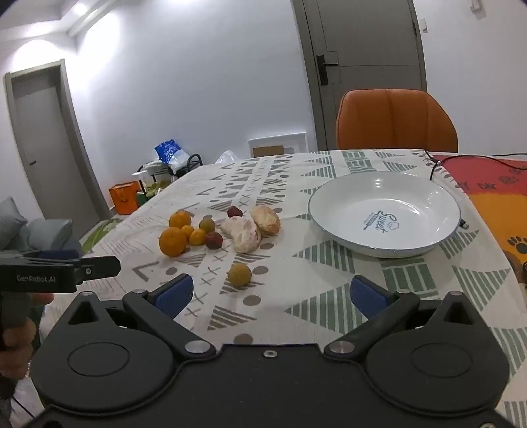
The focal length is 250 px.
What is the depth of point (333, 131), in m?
1.687
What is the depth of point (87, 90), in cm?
183.4
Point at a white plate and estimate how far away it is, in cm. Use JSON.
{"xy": [385, 214], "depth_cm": 32.2}
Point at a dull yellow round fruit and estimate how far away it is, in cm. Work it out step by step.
Pixel: (240, 274)
Edge pixels: (227, 275), (251, 275)
Size in the image = 251 - 227 = 24 px
Physical size ≈ 2.7 cm
Distance = focal length · physical size / size in the image = 250 · 2.7 / 24 = 28.1 cm
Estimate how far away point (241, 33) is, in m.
1.423
